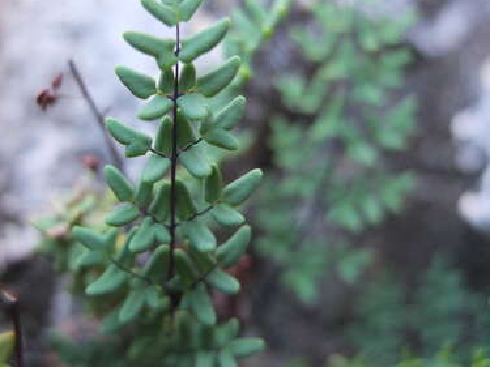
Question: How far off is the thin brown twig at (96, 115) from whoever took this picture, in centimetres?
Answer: 16.3

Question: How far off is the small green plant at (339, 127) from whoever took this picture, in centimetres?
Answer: 20.6

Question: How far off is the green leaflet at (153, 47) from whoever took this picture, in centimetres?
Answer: 13.2

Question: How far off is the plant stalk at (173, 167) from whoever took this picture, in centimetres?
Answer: 13.8

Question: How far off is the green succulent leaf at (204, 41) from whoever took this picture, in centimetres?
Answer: 13.2

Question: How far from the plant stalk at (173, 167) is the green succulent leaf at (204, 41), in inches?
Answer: 0.7

